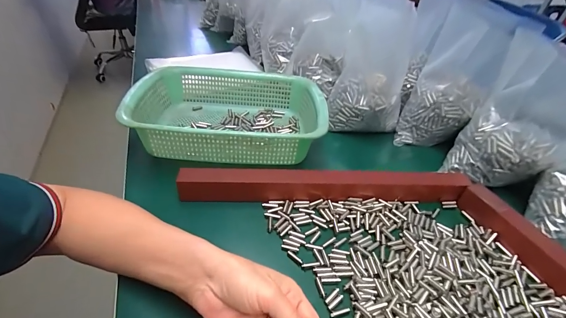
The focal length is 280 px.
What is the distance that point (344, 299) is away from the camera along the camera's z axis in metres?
0.29

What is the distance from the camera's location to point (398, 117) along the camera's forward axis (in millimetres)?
535

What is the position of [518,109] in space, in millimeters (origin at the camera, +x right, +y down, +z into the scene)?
(327, -69, 388)

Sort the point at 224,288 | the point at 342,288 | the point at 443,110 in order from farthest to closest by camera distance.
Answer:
the point at 443,110, the point at 342,288, the point at 224,288

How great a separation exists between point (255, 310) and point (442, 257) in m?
0.23

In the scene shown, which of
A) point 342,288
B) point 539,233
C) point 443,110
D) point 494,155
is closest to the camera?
point 342,288

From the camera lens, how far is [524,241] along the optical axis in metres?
0.34

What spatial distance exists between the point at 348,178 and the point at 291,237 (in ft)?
0.37

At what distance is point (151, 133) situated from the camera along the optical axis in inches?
14.73

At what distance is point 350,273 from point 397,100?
12.73 inches

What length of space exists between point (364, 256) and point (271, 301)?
148 mm

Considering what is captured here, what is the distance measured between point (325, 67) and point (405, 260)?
38.4 centimetres

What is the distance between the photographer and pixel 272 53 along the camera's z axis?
65.8 cm

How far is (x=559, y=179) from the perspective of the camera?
35.0 cm

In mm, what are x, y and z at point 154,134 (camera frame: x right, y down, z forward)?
(-172, -33, 374)

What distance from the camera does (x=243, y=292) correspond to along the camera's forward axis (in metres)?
0.23

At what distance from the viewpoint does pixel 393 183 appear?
387 mm

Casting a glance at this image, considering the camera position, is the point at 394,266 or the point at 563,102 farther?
the point at 563,102

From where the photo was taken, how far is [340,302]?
0.945 ft

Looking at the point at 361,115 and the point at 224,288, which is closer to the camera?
the point at 224,288

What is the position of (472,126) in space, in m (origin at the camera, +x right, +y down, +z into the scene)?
(0.297, -0.050, 0.439)

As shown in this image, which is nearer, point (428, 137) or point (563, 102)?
point (563, 102)

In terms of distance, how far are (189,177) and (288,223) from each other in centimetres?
14.0
